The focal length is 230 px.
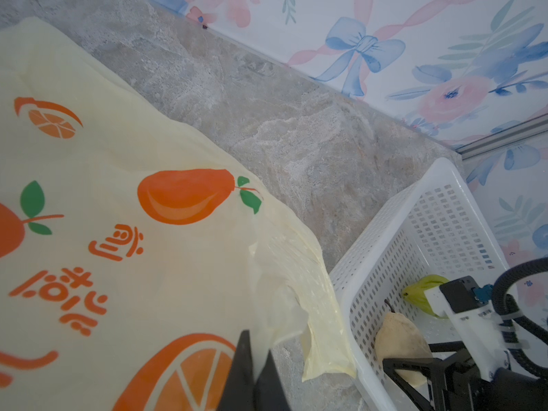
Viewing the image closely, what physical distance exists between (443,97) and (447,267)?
32.6 cm

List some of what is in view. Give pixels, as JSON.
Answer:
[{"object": "bag", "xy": [108, 170]}]

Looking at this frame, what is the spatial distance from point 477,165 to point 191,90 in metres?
0.754

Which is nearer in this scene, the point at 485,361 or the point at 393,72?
the point at 485,361

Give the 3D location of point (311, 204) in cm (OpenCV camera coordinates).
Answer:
(5.6, 0.0, 36.3)

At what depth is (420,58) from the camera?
43.0 cm

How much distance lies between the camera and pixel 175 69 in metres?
0.291

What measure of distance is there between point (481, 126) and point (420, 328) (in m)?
0.484

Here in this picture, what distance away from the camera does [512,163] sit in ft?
2.034

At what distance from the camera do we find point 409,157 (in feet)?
1.776

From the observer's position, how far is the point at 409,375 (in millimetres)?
309

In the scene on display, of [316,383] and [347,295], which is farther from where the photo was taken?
[316,383]

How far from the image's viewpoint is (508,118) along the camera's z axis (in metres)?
0.583

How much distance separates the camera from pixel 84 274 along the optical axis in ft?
0.573

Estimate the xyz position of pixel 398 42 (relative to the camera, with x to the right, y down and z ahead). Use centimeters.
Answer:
(20.0, -24.9, 40.0)

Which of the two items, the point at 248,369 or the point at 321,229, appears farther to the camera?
the point at 321,229

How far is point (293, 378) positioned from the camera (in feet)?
0.950

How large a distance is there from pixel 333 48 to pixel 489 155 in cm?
53.9
